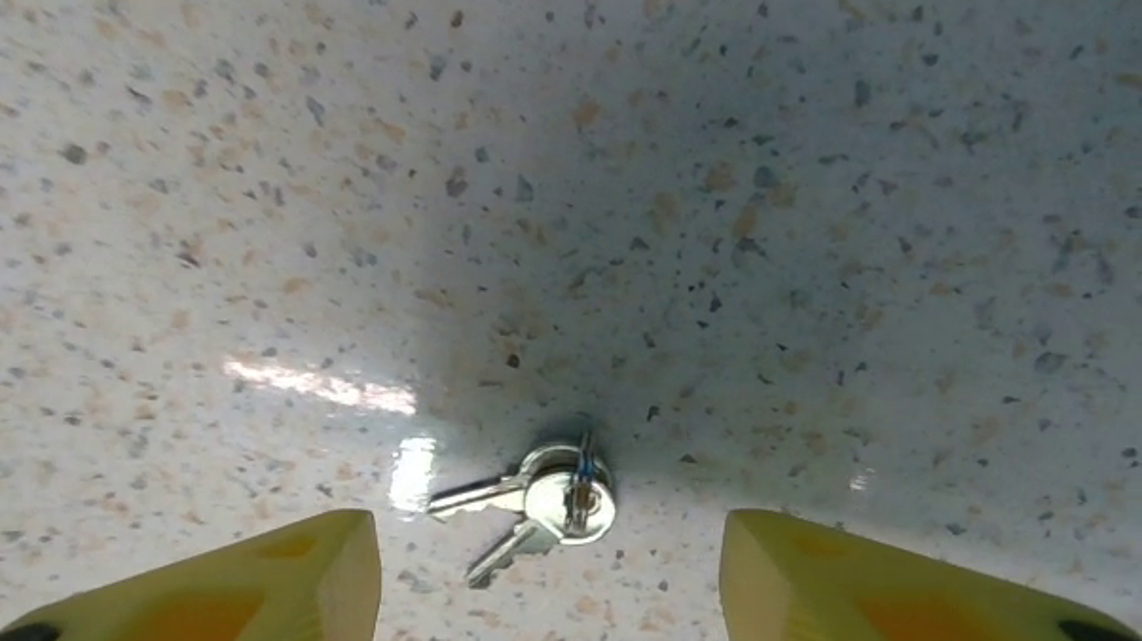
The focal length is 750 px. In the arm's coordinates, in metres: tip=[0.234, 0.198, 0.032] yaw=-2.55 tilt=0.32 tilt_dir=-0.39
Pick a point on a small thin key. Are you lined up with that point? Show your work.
Small thin key: pixel (528, 537)
Going straight down, the gripper lands at: (573, 471)
Gap right in the picture ≈ -0.008 m
Gap up in the picture ≈ -0.013 m
Picture right, in the arm's axes = (cos(yaw), sin(yaw)) = (cos(-2.55), sin(-2.55)) = (-0.830, -0.558)
Picture up, in the arm's axes = (-sin(yaw), cos(yaw)) = (0.558, -0.830)
Move = gap right * picture right + gap up * picture up = -0.008 * (-0.830, -0.558) + (-0.013) * (0.558, -0.830) = (-0.001, 0.015) m
New position = tip + move = (0.234, 0.198) + (-0.001, 0.015) = (0.233, 0.213) m
Length of the move = sqrt((-0.001)^2 + 0.015^2) = 0.015 m
Lined up (within 0.02 m)? 0.015 < 0.02, so yes
